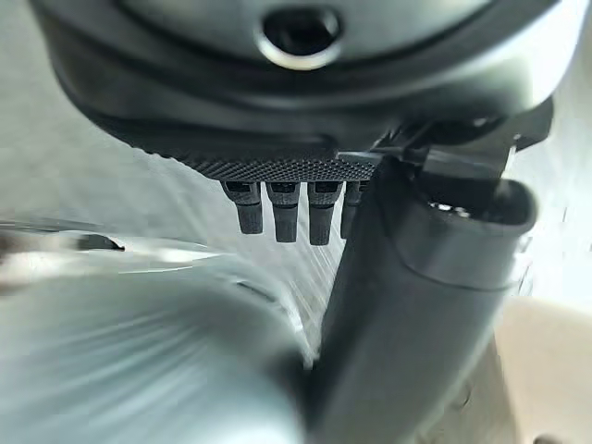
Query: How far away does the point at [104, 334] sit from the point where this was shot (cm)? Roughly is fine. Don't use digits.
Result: Seven centimetres
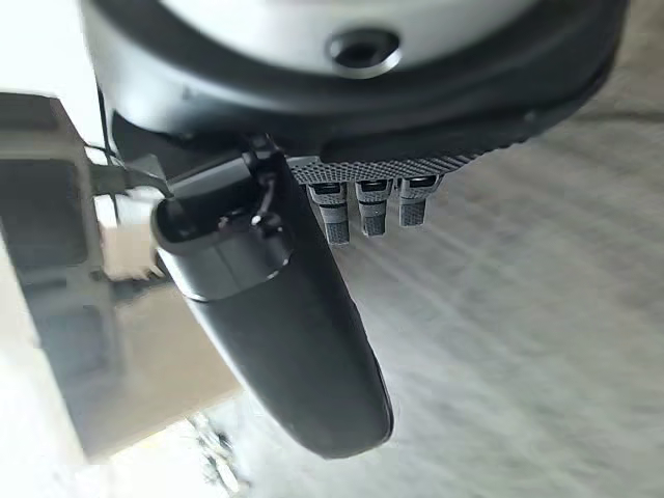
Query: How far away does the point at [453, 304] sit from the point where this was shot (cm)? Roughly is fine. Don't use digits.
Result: Fifty-nine centimetres
